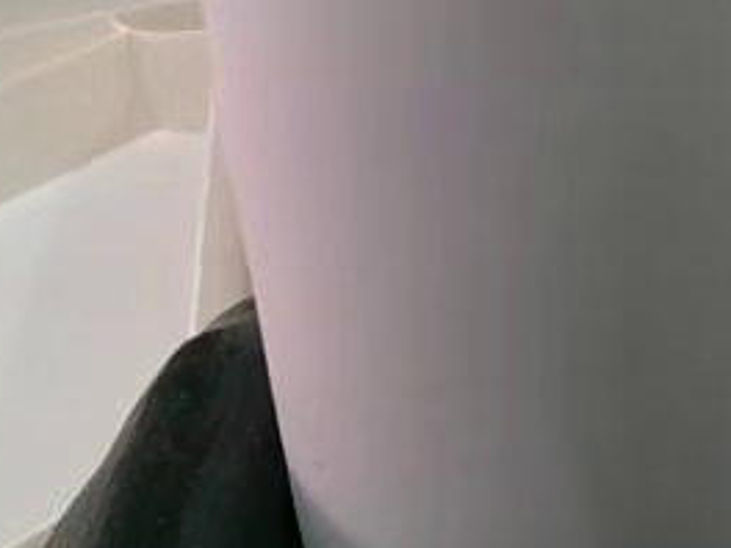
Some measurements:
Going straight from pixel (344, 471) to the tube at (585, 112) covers 24 mm.
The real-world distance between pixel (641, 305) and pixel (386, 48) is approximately 17 mm.
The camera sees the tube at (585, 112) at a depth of 50 mm.
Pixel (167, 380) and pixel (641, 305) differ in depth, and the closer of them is pixel (641, 305).
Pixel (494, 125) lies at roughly 51 mm from the camera.
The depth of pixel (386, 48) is 51 mm.
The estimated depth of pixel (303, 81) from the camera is 54 mm.
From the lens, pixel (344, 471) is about 61 mm away.
